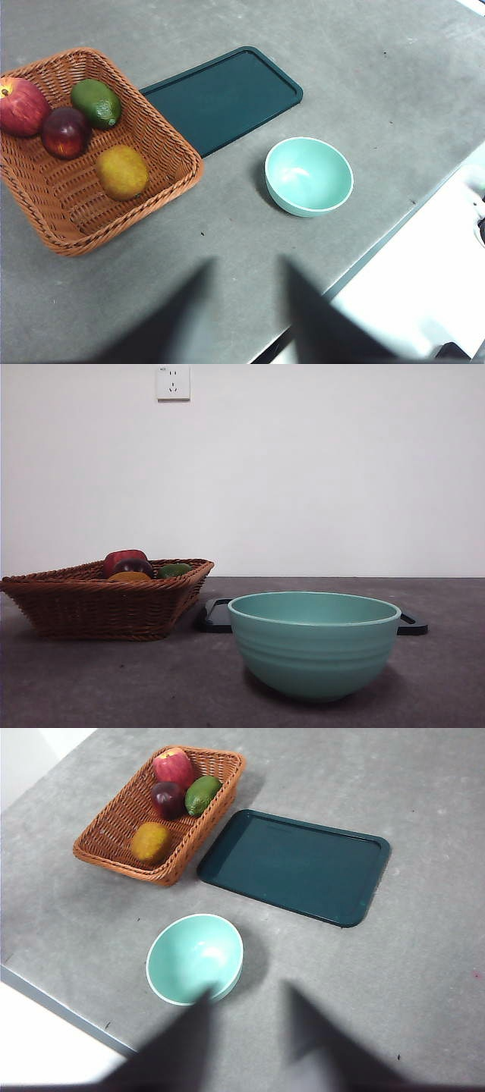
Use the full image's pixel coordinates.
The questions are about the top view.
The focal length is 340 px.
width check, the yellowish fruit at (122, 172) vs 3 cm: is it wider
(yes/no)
Yes.
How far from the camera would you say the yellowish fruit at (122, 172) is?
416 mm.
